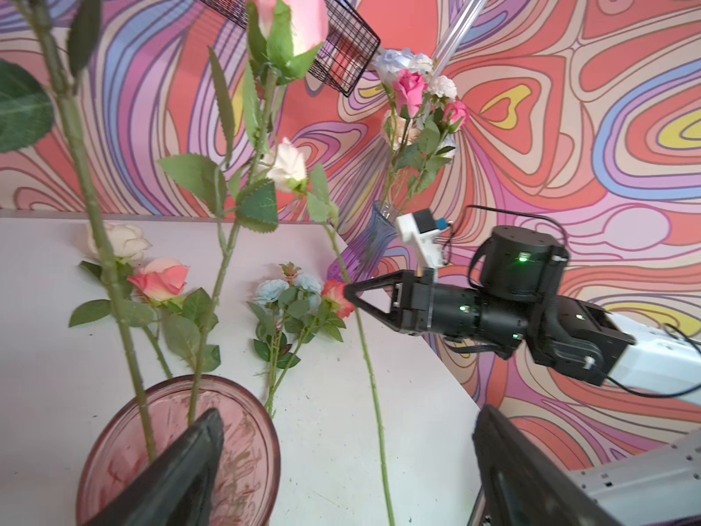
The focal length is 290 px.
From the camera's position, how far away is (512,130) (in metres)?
0.702

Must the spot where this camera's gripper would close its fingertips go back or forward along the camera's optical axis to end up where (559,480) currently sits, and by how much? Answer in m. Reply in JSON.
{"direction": "back", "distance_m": 0.029}

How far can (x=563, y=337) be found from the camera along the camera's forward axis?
298 mm

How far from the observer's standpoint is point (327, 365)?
1.819 ft

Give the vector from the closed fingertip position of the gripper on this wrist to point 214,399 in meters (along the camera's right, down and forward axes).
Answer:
(-0.090, 0.037, 0.105)

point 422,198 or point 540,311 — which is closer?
point 540,311

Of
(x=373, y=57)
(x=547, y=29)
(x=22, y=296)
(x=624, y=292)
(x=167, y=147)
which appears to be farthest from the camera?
(x=547, y=29)

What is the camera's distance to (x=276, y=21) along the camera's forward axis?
0.173m

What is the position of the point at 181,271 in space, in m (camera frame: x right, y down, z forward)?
(-0.260, 0.012, 0.446)

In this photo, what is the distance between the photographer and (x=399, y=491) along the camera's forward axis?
1.516 feet

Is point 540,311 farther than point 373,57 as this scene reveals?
No

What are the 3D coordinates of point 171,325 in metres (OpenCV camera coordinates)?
(-0.256, 0.084, 0.416)

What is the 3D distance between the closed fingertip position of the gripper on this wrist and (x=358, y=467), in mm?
430

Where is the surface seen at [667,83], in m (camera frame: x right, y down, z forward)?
(0.587, -0.311, 0.546)

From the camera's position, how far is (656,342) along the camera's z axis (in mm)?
305

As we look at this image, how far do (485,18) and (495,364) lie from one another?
81.8 centimetres

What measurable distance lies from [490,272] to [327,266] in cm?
52.1

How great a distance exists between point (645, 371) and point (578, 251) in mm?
417

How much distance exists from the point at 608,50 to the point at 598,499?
744 mm

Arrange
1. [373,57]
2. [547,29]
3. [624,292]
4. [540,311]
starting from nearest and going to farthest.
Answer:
[540,311] → [373,57] → [624,292] → [547,29]

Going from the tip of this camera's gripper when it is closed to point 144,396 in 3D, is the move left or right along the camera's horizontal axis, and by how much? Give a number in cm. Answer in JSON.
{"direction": "left", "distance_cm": 11.3}

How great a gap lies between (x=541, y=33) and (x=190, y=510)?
924mm

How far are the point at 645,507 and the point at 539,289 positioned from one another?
303 mm

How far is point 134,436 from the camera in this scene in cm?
16.4

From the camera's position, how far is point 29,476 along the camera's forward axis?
0.869 ft

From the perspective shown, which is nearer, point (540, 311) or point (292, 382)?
point (540, 311)

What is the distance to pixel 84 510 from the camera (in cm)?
13.0
